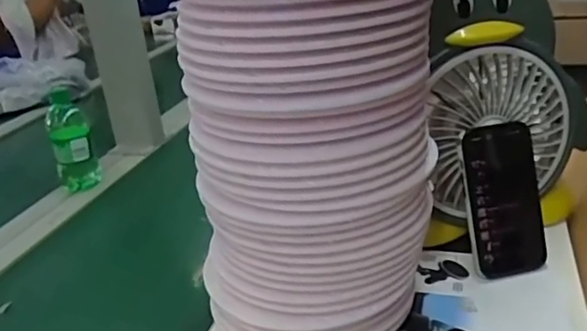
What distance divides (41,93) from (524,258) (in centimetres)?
113.9

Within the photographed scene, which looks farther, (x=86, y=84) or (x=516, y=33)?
(x=86, y=84)

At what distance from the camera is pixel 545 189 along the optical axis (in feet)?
2.04

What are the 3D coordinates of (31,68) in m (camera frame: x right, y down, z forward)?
(-0.600, -0.223, 1.302)

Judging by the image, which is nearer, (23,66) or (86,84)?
(23,66)

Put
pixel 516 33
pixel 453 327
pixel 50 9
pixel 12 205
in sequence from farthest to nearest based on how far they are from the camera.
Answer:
pixel 50 9 → pixel 12 205 → pixel 516 33 → pixel 453 327

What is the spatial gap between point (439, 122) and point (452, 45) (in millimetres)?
77

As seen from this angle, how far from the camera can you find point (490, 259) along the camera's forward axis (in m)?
0.57

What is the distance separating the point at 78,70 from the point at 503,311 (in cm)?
125.1

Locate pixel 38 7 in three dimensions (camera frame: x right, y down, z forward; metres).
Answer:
(-0.981, -0.608, 2.187)

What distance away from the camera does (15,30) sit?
2.19 m

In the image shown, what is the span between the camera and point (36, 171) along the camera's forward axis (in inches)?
45.62

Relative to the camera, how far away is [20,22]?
214.2cm

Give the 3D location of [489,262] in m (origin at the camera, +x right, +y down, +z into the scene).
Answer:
(0.196, 0.097, 0.567)

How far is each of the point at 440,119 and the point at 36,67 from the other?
3.464ft

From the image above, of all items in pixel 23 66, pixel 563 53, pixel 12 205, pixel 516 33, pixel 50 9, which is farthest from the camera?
pixel 50 9

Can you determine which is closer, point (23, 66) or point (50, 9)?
point (23, 66)

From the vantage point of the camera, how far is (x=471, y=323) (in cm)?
51.5

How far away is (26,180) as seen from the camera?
3.787 feet

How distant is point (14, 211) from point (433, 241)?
2.900 ft

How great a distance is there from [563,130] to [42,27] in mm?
2076

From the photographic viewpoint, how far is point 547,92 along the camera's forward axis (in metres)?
0.59

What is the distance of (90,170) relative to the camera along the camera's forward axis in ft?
2.85
